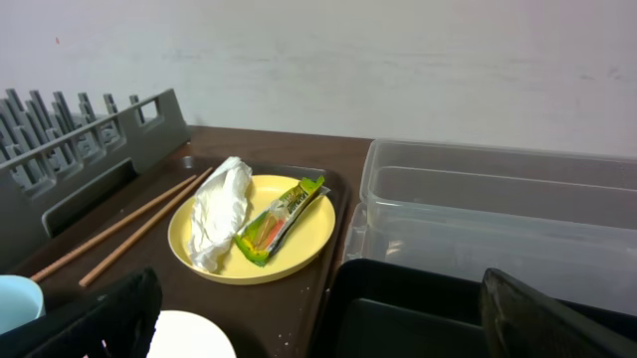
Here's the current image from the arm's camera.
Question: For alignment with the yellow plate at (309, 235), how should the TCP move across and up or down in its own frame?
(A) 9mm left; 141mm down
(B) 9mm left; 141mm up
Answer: A

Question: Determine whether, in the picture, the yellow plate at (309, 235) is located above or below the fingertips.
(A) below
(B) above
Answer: B

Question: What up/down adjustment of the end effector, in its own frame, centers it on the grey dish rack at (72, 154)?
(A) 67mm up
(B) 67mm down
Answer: B

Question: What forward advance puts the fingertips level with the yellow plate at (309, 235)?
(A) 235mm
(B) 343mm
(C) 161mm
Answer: A

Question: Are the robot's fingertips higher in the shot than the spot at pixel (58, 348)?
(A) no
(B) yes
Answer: B

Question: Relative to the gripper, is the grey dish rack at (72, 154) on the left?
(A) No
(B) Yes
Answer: B

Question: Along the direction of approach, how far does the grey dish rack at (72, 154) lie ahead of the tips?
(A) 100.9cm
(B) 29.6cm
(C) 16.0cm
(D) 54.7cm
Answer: B

